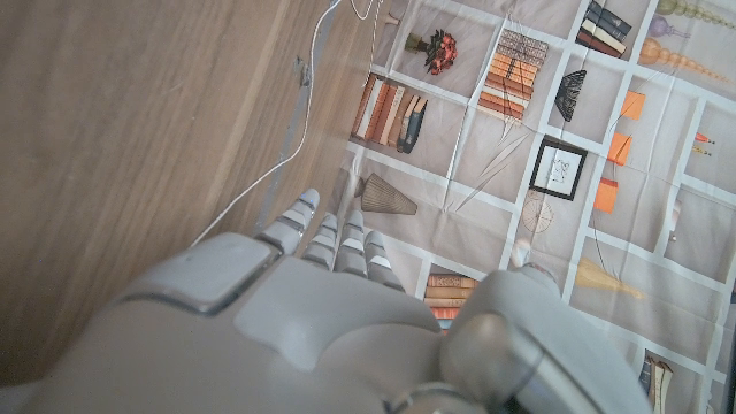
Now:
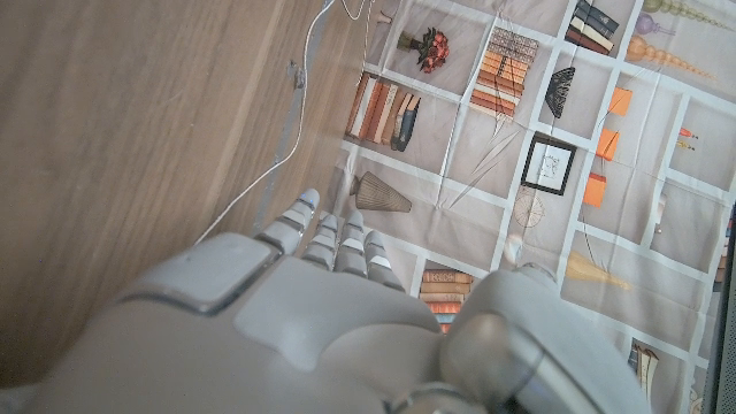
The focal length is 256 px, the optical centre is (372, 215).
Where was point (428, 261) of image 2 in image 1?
[433, 265]
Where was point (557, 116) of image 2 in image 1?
[567, 120]
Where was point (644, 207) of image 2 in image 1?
[658, 214]
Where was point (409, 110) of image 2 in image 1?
[416, 112]
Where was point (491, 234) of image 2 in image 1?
[498, 238]
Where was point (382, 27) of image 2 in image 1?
[389, 28]
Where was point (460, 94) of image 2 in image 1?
[468, 97]
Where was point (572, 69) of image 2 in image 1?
[583, 72]
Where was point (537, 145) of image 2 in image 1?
[546, 149]
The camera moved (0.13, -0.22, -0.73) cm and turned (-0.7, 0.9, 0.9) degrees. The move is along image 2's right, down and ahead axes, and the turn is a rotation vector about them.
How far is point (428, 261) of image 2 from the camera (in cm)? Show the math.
Match in image 1: (433, 265)
Lens distortion: small
Without the rotation = (433, 265) rotated by (0.7, -0.9, -0.9) degrees = (429, 261)
Parallax in x = 429 - 428 = 1 px, too small to triangulate
Estimated depth ≈ 54.4 cm
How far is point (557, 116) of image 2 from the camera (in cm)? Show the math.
Match in image 1: (567, 120)
Lens distortion: small, but non-square pixels can throw off triangulation
Estimated depth ≈ 56.2 cm
